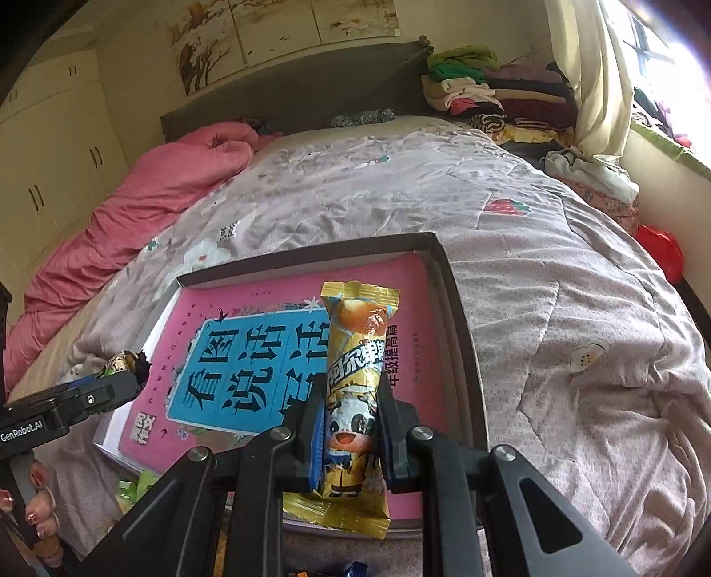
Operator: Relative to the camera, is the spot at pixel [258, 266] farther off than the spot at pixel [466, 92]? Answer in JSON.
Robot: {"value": false}
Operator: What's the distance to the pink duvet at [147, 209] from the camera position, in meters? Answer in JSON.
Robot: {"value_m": 0.547}
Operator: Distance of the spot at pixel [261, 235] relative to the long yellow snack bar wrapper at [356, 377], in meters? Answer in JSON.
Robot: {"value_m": 0.345}
